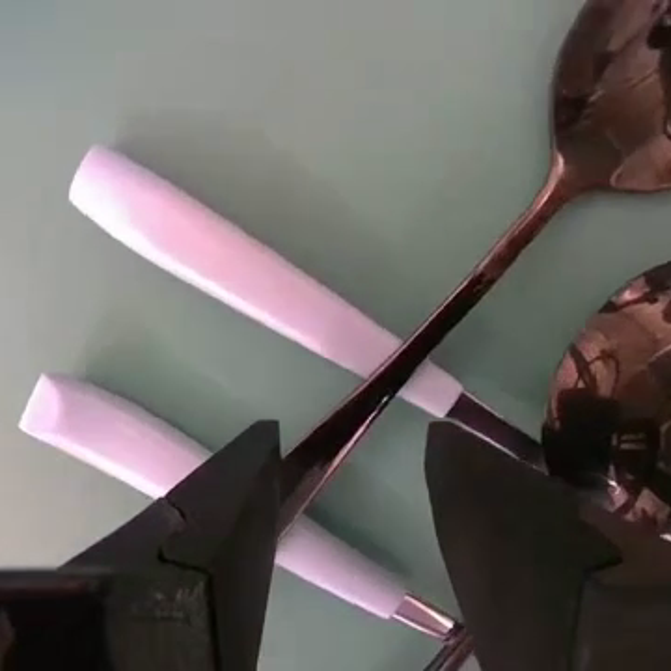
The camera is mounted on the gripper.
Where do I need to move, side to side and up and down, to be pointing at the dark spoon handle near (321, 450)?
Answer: Left: 6 mm and down: 5 mm
